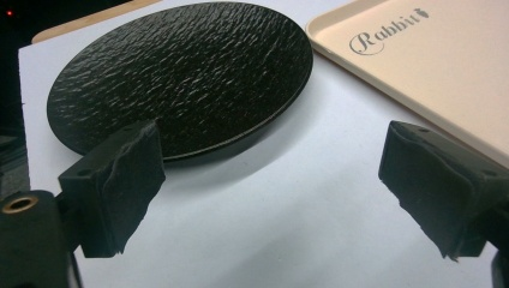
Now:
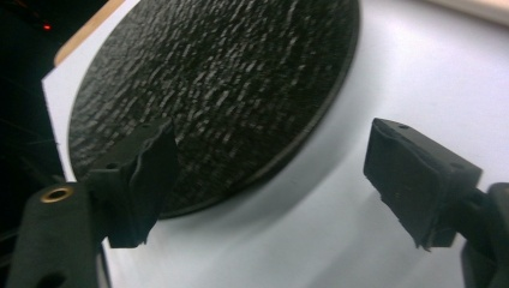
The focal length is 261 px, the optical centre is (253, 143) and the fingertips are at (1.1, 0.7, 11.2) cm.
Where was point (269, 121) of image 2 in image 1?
[237, 115]
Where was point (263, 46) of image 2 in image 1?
[242, 71]
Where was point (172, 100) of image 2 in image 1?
[158, 90]
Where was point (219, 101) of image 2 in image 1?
[199, 98]
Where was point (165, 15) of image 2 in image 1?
[167, 31]
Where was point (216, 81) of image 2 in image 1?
[200, 85]
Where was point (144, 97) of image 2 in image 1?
[132, 83]
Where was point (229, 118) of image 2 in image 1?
[206, 110]
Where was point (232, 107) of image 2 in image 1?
[209, 104]
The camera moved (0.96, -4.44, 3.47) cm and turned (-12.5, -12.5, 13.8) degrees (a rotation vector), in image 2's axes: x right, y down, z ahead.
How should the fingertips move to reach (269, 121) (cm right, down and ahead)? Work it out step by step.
Match in image 1: (237, 115)
Lens distortion: small
Without the rotation = (237, 115) rotated by (12.5, 12.5, -13.8) degrees = (281, 53)
Disparity in y = 53 − 121 = -68 px
Pixels from centre = 53 − 143 = -90 px
Depth = (focal length × move down − pixels from centre × move ahead) ÷ disparity = (261 × (-4.44) − (-90) × 3.47) ÷ (-68) = (-1158.84 − (-312.3)) ÷ (-68) = -846.54 ÷ (-68) = 12.4 cm
Right of the camera = (x − centre x) × depth ÷ focal length = (269 − 253) × 12.4 ÷ 261 = 0.8 cm
Down from the camera = (y − centre y) × depth ÷ focal length = (121 − 143) × 12.4 ÷ 261 = -1.0 cm
From the fingertips = (right, down, depth) − fingertips = (0.8, -1.0, 12.4) − (1.1, 0.7, 11.2) = (-0.3, -1.7, 1.2) cm
Between the fingers? no
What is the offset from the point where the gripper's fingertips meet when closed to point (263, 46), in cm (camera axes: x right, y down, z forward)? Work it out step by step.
Match in image 1: (242, 71)
Lens distortion: small
Without the rotation = (242, 71) rotated by (12.5, 12.5, -13.8) degrees = (275, 2)
Disparity in y = 2 − 46 = -44 px
Pixels from centre = 2 − 143 = -141 px
Depth = (focal length × move down − pixels from centre × move ahead) ÷ disparity = (261 × (-4.44) − (-141) × 3.47) ÷ (-44) = (-1158.84 − (-489.27)) ÷ (-44) = -669.57 ÷ (-44) = 15.2 cm
Right of the camera = (x − centre x) × depth ÷ focal length = (263 − 253) × 15.2 ÷ 261 = 0.6 cm
Down from the camera = (y − centre y) × depth ÷ focal length = (46 − 143) × 15.2 ÷ 261 = -5.6 cm
From the fingertips = (right, down, depth) − fingertips = (0.6, -5.6, 15.2) − (1.1, 0.7, 11.2) = (-0.5, -6.3, 4.0) cm
Between the fingers? no
